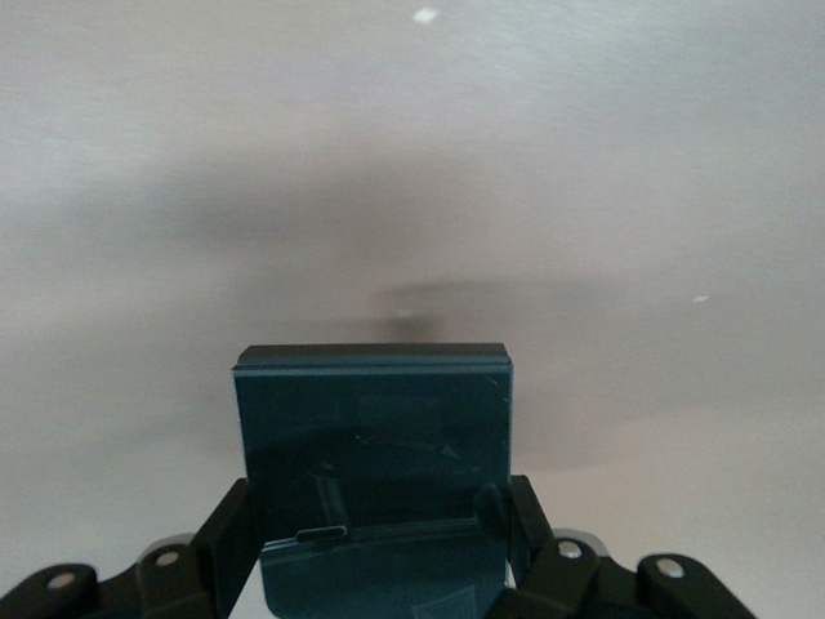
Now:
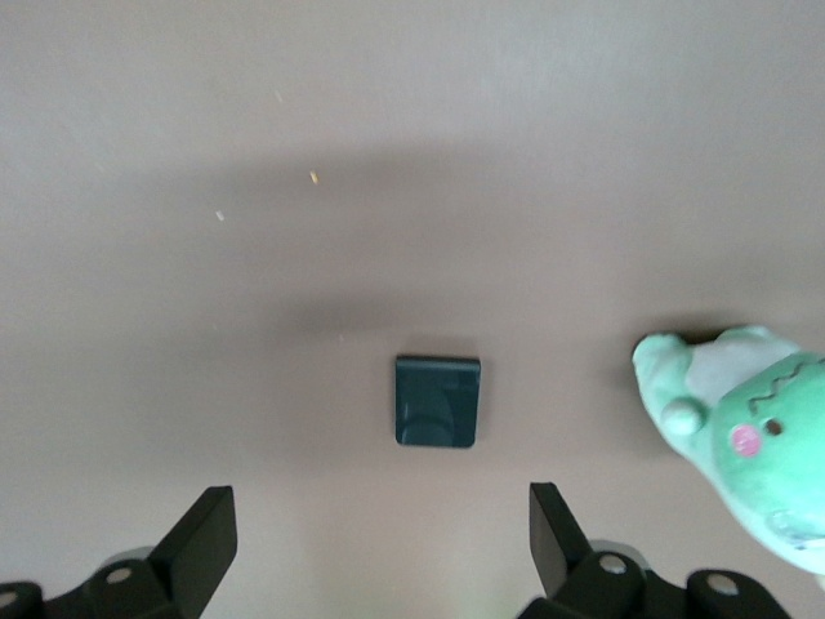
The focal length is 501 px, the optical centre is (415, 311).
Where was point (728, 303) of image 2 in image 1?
out of view
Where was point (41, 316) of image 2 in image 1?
out of view
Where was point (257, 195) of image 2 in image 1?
out of view
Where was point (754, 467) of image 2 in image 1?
out of view
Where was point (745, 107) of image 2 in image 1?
out of view
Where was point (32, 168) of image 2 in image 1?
out of view
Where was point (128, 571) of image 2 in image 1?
on the gripper
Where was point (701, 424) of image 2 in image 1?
out of view
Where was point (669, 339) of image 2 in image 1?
out of view
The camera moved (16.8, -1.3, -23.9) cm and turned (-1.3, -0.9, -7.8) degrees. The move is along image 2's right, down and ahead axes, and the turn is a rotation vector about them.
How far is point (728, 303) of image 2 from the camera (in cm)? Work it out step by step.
Match in image 1: out of view, so can't triangulate
Estimated depth ≈ 38.4 cm
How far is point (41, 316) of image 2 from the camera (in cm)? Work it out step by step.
Match in image 1: out of view, so can't triangulate
Estimated depth ≈ 43.4 cm
